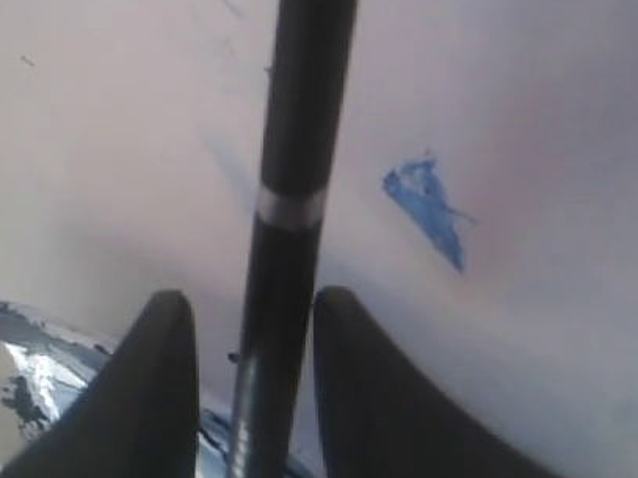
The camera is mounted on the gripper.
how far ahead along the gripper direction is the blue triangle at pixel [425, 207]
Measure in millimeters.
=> roughly 22 mm
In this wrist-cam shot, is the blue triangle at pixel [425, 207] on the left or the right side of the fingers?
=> right
